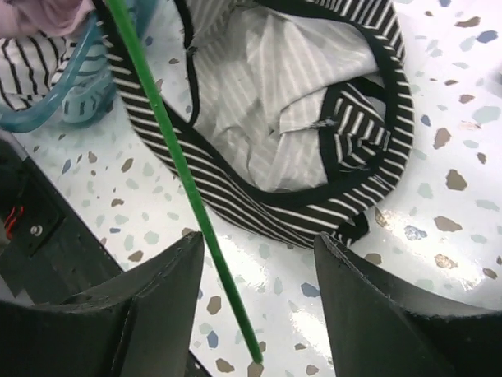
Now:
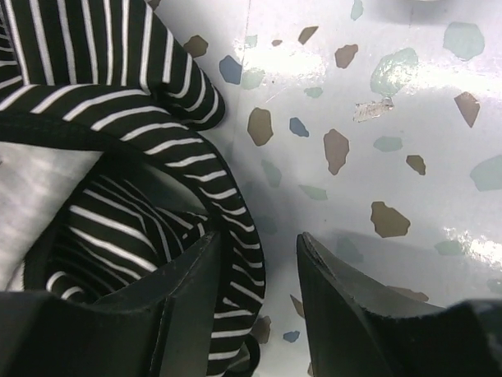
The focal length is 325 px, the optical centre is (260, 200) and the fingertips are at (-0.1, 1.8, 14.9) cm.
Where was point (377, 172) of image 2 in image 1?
[459, 155]
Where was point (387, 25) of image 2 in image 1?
[491, 94]
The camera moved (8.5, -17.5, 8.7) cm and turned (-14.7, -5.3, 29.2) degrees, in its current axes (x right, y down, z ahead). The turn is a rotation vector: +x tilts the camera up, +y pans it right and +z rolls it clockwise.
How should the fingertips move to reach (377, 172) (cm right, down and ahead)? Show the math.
In image 1: (459, 155)
Lens distortion: small
Corrected for the turn = (459, 155) rotated by (14.7, 5.3, -29.2) degrees = (449, -59)
Parallax in y = -59 - 172 = -231 px
Pixels from centre = -59 - 200 = -259 px
Depth = (focal length * move down - pixels from centre * move ahead) / parallax = (325 * (-17.5) - (-259) * 8.7) / (-231) = (-5687.5 - (-2253.3)) / (-231) = -3434.2 / (-231) = 14.9 cm
Right of the camera = (x - centre x) * depth / focal length = (377 - 260) * 14.9 / 325 = 5.4 cm
Down from the camera = (y - centre y) * depth / focal length = (172 - 200) * 14.9 / 325 = -1.3 cm
From the fingertips = (right, down, depth) - fingertips = (5.4, -1.3, 14.9) - (-0.1, 1.8, 14.9) = (5.5, -3.1, 0.0) cm
Between the fingers? no
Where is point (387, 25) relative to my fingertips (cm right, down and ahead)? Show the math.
In image 1: (491, 94)
Lens distortion: small
Corrected for the turn = (491, 94) rotated by (14.7, 5.3, -29.2) degrees = (459, -162)
Parallax in y = -162 - 25 = -187 px
Pixels from centre = -162 - 200 = -362 px
Depth = (focal length * move down - pixels from centre * move ahead) / parallax = (325 * (-17.5) - (-362) * 8.7) / (-187) = (-5687.5 - (-3149.4)) / (-187) = -2538.1 / (-187) = 13.6 cm
Right of the camera ≈ 5.4 cm
Down from the camera ≈ -7.5 cm
From the fingertips = (right, down, depth) - fingertips = (5.4, -7.5, 13.6) - (-0.1, 1.8, 14.9) = (5.5, -9.3, -1.3) cm
Between the fingers? no
